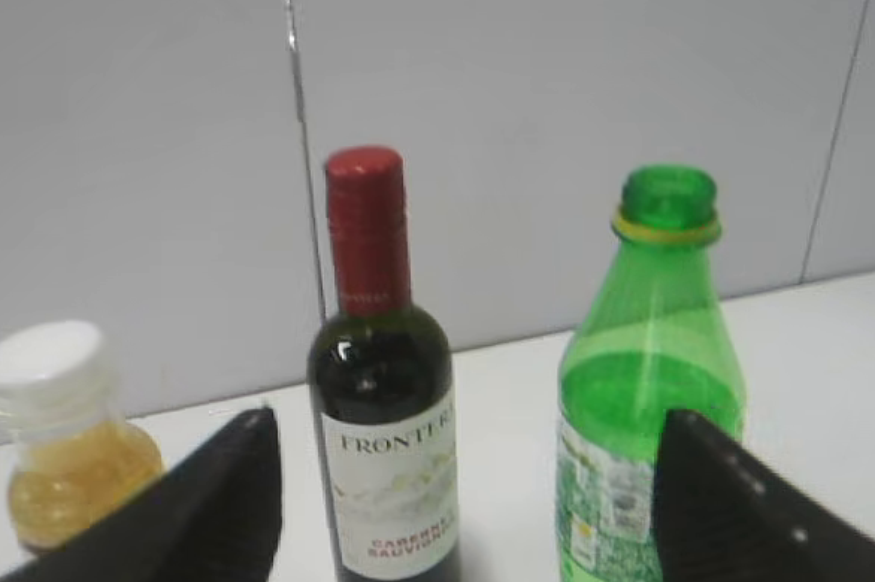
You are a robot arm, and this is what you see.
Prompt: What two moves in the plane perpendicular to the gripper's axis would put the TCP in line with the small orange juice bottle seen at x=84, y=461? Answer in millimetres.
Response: left 136 millimetres; down 86 millimetres

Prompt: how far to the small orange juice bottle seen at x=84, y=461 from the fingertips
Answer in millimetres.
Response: 203 millimetres

